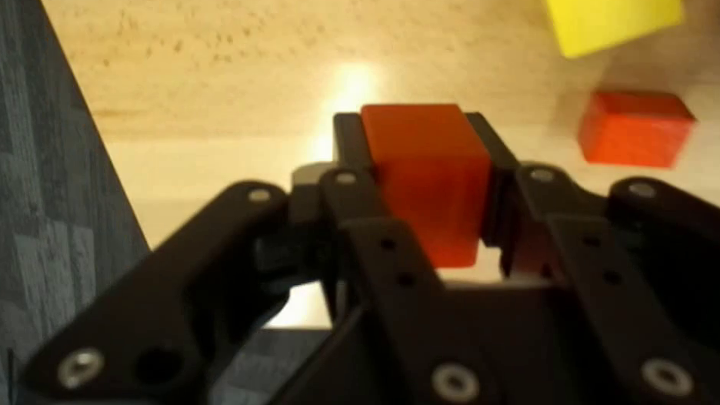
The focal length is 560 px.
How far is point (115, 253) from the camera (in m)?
1.733
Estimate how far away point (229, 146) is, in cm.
29.2
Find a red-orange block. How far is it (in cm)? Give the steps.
Location: (635, 128)
Edges: (634, 165), (638, 93)
Span in pixels = sqrt((638 - 634)^2 + (165 - 93)^2) = 72 px
True span ≈ 3.2 cm
Depth = focal length * true span / span in pixels = 560 * 3.2 / 72 = 24.9 cm
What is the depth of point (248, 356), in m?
1.987
